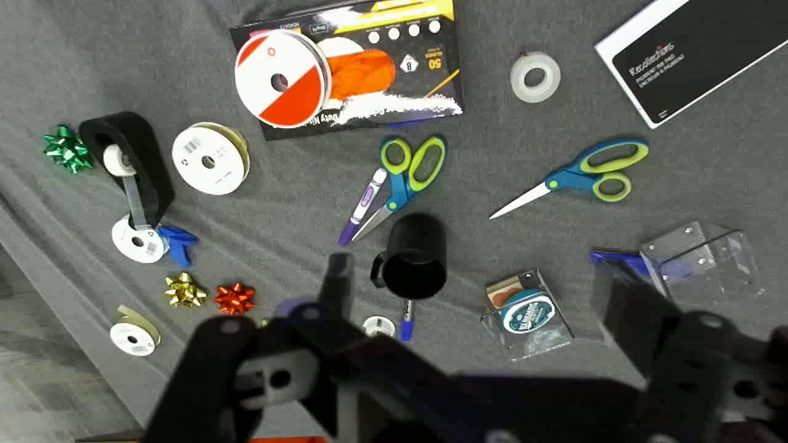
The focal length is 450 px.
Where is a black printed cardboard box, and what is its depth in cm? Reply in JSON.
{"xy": [406, 28], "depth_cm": 46.7}
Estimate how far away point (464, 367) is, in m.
0.807
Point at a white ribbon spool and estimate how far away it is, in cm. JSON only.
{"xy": [534, 60], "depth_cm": 51.9}
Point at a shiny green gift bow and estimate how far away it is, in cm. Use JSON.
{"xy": [66, 151], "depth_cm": 64.5}
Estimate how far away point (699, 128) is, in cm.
54.5
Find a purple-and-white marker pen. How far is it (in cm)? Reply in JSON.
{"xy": [381, 174], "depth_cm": 61.7}
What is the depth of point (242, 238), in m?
0.714
